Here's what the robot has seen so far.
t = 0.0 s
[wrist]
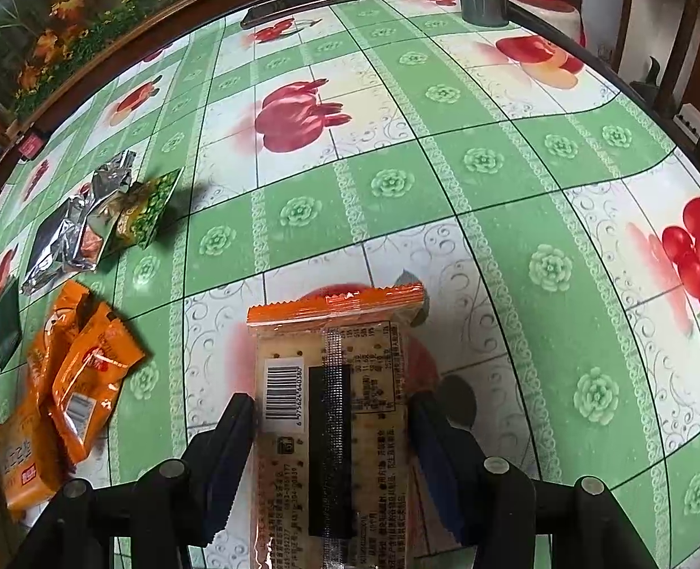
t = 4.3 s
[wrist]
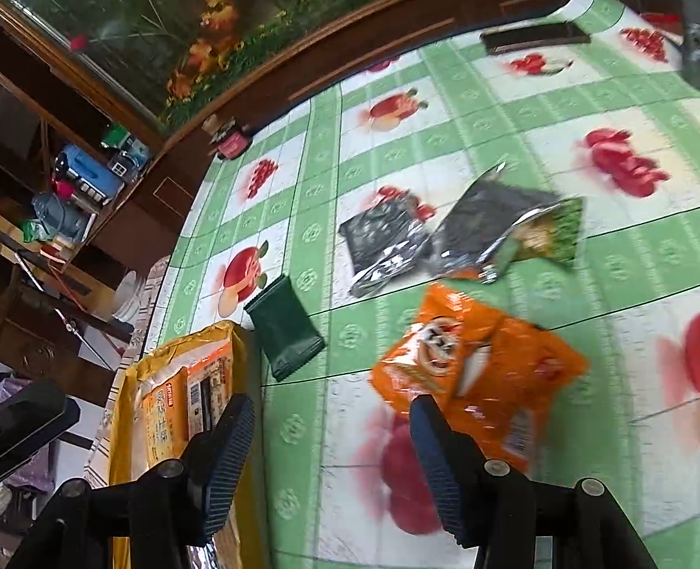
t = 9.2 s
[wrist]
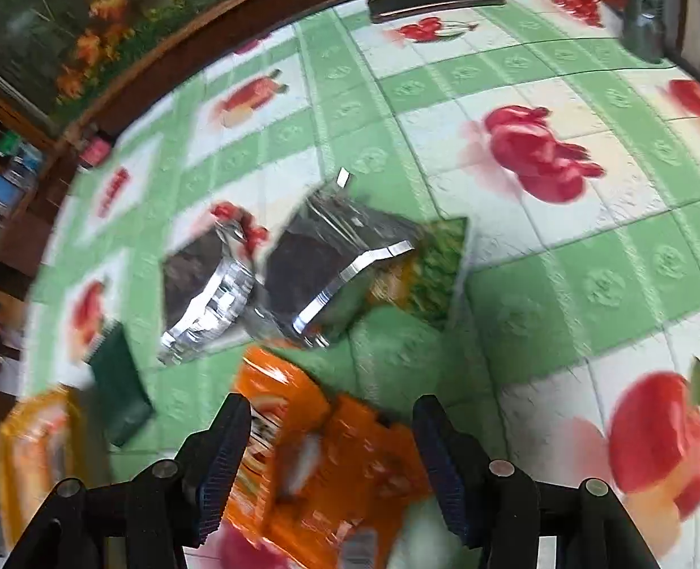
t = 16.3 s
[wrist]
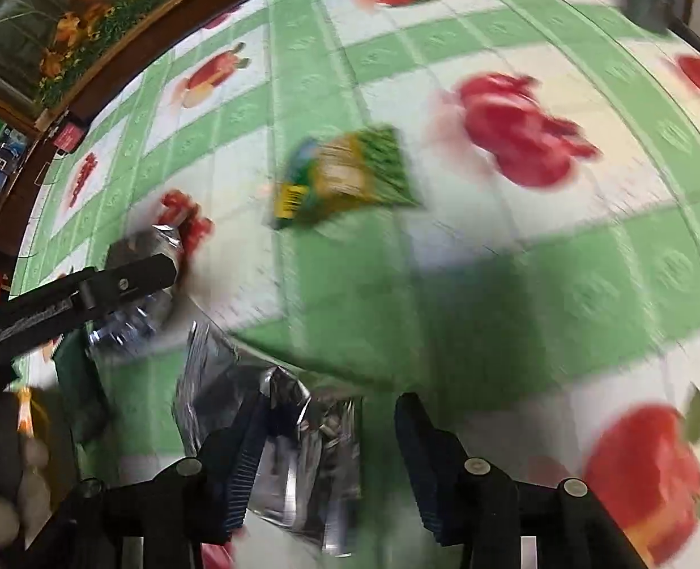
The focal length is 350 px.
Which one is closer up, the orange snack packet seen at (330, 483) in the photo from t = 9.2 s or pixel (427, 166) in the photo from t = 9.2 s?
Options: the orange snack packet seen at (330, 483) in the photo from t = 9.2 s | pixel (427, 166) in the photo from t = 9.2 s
the orange snack packet seen at (330, 483) in the photo from t = 9.2 s
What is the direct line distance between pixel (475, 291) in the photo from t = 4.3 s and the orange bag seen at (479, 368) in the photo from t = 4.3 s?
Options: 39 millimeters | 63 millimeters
63 millimeters
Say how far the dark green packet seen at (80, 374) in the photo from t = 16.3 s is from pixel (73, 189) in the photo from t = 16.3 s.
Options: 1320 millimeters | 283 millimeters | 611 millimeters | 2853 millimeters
283 millimeters
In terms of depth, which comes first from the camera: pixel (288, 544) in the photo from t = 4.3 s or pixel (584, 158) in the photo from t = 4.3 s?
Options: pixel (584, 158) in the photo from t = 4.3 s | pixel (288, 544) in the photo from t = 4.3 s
pixel (288, 544) in the photo from t = 4.3 s
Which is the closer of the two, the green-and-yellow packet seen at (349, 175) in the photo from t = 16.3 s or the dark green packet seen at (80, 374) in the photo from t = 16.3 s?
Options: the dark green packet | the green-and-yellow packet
the green-and-yellow packet
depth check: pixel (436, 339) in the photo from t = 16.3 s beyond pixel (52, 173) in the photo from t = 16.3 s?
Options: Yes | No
No
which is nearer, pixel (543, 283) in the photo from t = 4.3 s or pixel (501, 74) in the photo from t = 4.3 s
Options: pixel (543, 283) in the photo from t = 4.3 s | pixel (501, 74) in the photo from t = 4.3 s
pixel (543, 283) in the photo from t = 4.3 s
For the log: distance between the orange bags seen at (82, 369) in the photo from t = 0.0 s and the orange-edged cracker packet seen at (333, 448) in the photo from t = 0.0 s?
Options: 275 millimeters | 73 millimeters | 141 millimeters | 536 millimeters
141 millimeters
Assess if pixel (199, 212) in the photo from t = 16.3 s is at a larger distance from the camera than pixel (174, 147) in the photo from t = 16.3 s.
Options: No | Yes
No
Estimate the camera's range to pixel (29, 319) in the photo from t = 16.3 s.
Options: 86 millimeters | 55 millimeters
86 millimeters
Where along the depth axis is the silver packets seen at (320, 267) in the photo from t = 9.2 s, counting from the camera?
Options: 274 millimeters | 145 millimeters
145 millimeters
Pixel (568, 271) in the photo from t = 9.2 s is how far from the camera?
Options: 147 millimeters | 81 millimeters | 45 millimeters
147 millimeters
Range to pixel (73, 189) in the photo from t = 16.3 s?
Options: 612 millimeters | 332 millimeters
332 millimeters
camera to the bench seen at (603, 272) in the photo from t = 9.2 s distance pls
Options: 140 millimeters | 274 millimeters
140 millimeters
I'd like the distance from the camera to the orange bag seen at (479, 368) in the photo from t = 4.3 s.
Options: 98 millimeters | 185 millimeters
185 millimeters
